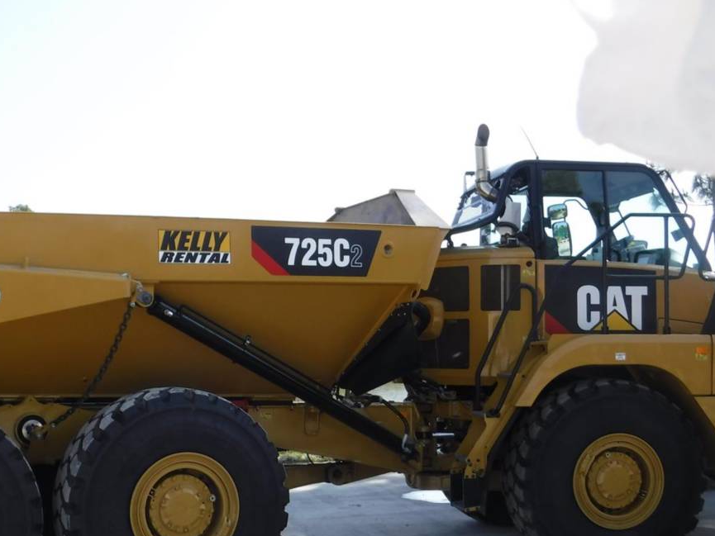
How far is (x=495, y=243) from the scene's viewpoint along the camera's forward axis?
23.4 ft

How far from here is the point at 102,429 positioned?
16.6 feet

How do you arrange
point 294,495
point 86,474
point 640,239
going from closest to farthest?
1. point 86,474
2. point 640,239
3. point 294,495

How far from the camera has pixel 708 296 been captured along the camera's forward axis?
23.5 feet

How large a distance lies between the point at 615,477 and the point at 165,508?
2810 mm

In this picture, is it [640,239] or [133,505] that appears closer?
[133,505]

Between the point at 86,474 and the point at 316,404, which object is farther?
the point at 316,404

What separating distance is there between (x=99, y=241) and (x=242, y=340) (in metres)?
1.03

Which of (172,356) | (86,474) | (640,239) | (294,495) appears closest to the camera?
(86,474)

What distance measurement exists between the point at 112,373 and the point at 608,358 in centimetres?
299

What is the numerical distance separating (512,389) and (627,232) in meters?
1.42

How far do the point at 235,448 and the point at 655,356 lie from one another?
276 centimetres

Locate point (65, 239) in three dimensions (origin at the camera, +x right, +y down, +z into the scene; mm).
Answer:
(-1525, -150, 5310)

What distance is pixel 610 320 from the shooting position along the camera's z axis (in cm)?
683

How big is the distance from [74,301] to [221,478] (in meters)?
1.20

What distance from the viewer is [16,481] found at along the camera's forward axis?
488cm

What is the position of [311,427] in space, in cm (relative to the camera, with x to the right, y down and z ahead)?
(-28, 98, 627)

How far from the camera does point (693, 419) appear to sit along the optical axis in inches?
266

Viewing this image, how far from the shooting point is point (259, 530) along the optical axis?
5366 millimetres

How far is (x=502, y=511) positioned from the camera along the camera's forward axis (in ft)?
25.8

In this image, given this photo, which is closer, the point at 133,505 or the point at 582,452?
the point at 133,505

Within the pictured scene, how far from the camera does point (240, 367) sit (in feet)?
20.2

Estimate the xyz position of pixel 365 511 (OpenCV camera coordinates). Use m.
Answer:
(0.07, 2.02, 8.47)
